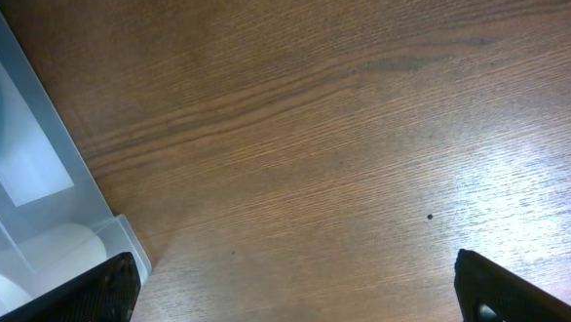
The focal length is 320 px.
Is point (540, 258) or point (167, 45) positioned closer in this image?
point (167, 45)

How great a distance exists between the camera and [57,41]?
253 millimetres

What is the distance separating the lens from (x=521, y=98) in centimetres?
23.0

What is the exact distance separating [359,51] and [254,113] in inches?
3.67

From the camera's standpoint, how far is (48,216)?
30.4 centimetres

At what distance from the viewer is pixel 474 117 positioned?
0.782ft

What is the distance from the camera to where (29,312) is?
0.213 ft

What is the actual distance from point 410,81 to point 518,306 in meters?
0.20

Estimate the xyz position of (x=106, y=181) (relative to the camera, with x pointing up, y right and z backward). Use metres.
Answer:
(-0.019, -0.163, -0.290)

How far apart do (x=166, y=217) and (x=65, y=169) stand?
9.9 cm

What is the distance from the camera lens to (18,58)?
10.18 inches

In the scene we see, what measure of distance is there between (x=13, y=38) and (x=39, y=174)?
0.382ft

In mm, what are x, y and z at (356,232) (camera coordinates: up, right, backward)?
(-63, 62, -279)

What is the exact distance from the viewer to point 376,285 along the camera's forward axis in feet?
0.97

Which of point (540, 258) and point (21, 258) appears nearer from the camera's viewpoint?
point (21, 258)

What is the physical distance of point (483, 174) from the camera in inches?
9.89

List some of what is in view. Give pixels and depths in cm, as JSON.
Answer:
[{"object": "worktop", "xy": [321, 126], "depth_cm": 25.3}]

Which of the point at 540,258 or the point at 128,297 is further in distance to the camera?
the point at 540,258
